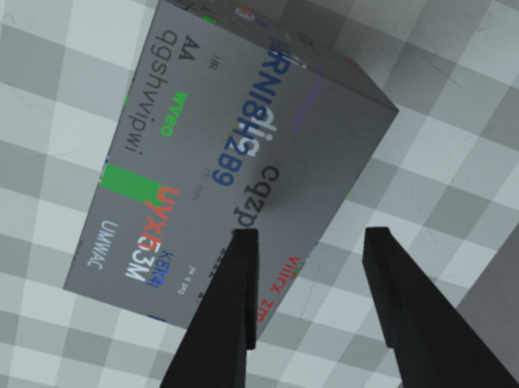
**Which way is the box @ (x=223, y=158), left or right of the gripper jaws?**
My answer: left.

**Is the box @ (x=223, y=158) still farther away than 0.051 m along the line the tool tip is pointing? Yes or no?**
No

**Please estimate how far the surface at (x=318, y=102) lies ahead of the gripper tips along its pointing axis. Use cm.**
2.1 cm ahead.

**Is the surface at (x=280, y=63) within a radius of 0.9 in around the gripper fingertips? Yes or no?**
No

